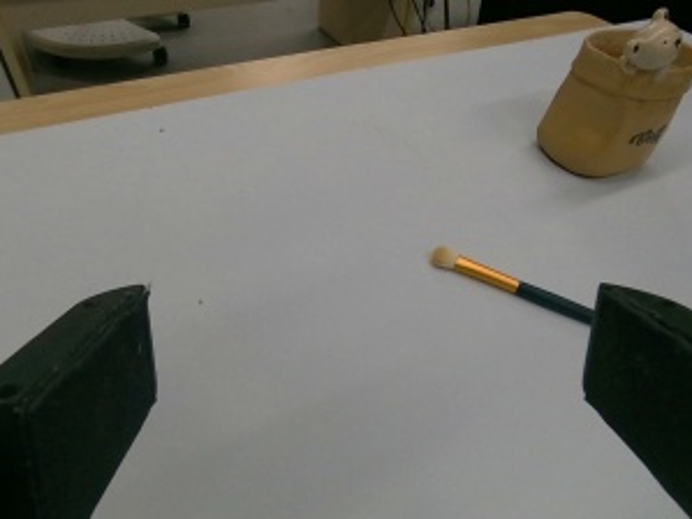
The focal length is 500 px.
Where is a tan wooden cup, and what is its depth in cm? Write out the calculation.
Location: (612, 110)
Endpoints: (568, 75), (664, 126)
Apparent size = sqrt((664 - 568)**2 + (126 - 75)**2) = 109 px
True size ~ 7.1 cm
Depth = focal length * true size / apparent size = 500 * 7.1 / 109 = 32.6 cm
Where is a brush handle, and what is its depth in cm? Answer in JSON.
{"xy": [531, 293], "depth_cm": 27.0}
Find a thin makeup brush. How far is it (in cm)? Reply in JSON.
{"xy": [447, 260], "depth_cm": 28.4}
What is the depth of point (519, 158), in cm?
37.1
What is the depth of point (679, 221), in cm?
32.8
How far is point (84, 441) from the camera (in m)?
0.071
